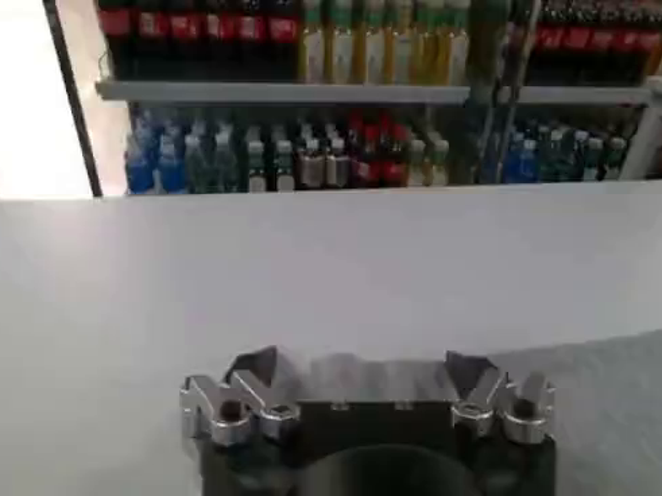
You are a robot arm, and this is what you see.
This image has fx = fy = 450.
Q1. Is the surface at (243, 64) located more distant from the camera compared to the surface at (283, 131)?
[a] No
[b] Yes
A1. [a] No

Q2. Where along the depth axis is the surface at (55, 89), counting from the camera?
[a] 88.8 cm
[b] 49.5 cm
[c] 159.4 cm
[d] 27.6 cm
A2. [c] 159.4 cm

Q3. Depth to the surface at (440, 201), please.
[a] 15.2 cm
[b] 40.5 cm
[c] 24.8 cm
A3. [b] 40.5 cm

Q4. depth check: the surface at (107, 72) beyond the surface at (8, 400)?
[a] Yes
[b] No
A4. [a] Yes

Q5. How far away from the viewer does the surface at (247, 78) sit?
[a] 200.4 cm
[b] 104.5 cm
[c] 54.5 cm
A5. [b] 104.5 cm

